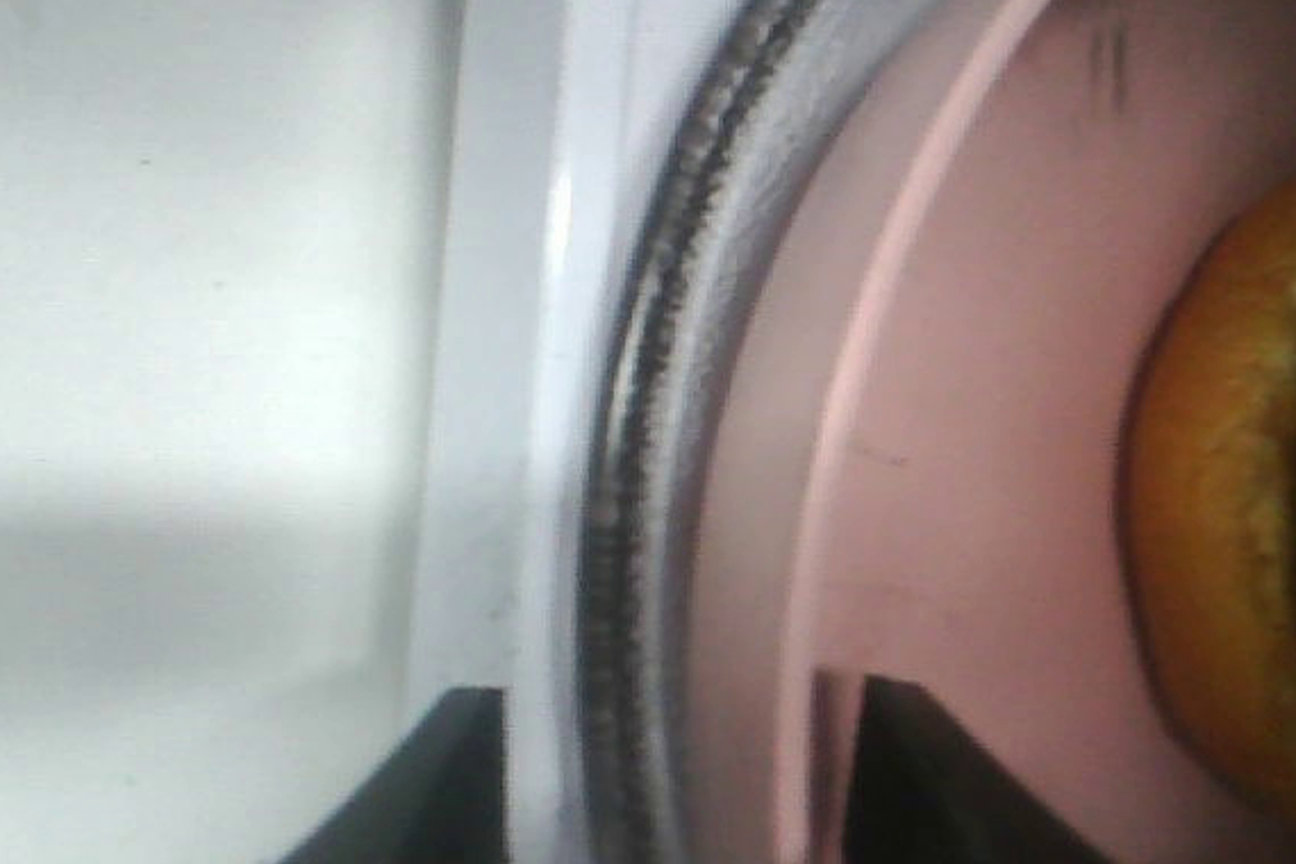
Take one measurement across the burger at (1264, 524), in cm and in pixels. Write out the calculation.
Real span: about 8.8 cm
Edges: (1264, 198), (1264, 808)
Apparent span = 808 - 198 = 610 px
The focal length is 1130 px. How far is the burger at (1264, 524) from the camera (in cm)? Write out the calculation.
Distance = focal length * real span / apparent span = 1130 * 8.8 / 610 = 16.3 cm
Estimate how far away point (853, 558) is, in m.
0.14
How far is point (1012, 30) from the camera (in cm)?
10.5
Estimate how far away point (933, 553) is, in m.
0.15
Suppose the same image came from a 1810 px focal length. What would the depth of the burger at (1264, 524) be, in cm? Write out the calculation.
Distance = focal length * real span / apparent span = 1810 * 8.8 / 610 = 26.1 cm
